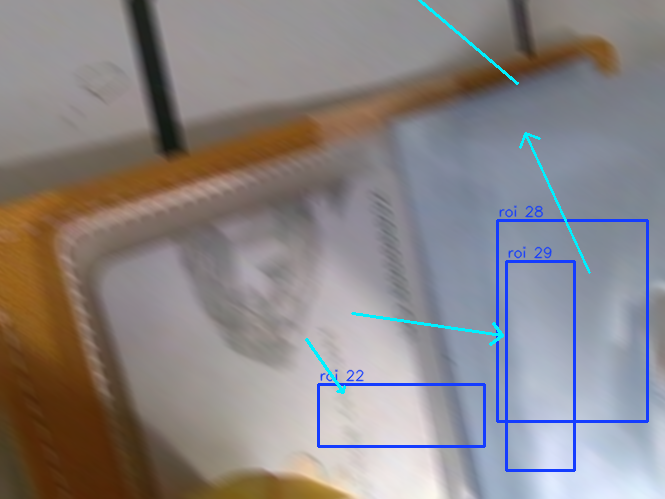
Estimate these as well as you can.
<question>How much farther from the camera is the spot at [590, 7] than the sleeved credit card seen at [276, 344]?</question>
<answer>8.9 cm</answer>
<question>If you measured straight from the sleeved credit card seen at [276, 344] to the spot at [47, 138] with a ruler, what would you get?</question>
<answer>4.2 cm</answer>
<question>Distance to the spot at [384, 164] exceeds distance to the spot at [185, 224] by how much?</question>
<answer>2.3 cm</answer>
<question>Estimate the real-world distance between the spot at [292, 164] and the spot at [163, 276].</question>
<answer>2.7 cm</answer>
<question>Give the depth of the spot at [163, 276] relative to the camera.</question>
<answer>8.7 cm</answer>
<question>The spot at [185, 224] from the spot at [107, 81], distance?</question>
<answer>2.2 cm</answer>
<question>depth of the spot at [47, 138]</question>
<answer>8.5 cm</answer>
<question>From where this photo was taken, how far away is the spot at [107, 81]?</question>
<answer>9.1 cm</answer>
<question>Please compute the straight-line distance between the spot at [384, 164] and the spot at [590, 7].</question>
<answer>10.6 cm</answer>
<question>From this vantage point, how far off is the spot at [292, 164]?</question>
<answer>10.3 cm</answer>
